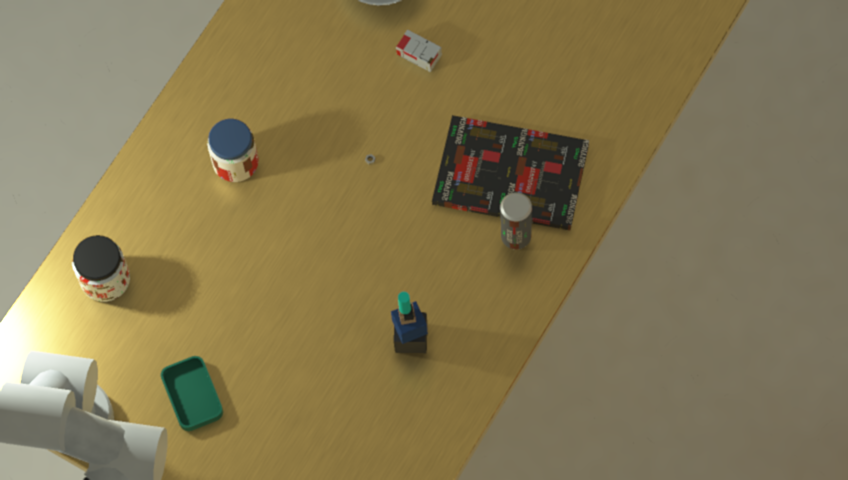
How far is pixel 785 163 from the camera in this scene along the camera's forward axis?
5.388 meters

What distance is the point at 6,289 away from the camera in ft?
17.521

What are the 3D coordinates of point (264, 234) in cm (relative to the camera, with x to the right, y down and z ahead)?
(-28.0, -1.0, 445.8)

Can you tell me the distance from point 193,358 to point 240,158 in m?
0.359

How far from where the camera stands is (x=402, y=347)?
4.339 m

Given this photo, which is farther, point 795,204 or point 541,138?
point 795,204

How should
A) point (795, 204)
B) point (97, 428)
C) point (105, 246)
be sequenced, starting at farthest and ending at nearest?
point (795, 204), point (105, 246), point (97, 428)

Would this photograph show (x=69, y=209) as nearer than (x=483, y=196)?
No

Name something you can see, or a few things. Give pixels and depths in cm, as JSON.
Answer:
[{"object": "book", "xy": [510, 168], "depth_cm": 447.1}, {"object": "cylinder", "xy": [404, 302], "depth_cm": 419.2}]

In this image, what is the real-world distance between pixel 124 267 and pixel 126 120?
3.808 ft

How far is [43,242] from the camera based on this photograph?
5.379 m

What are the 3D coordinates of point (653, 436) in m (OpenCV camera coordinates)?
(0.466, 0.399, 5.165)

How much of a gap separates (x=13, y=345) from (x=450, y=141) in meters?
0.842

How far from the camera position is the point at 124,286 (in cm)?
440.5

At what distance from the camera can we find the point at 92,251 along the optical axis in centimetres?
434.3

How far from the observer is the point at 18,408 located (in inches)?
157.12

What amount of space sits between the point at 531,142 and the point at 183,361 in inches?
28.52

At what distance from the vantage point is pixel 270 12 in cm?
462.7
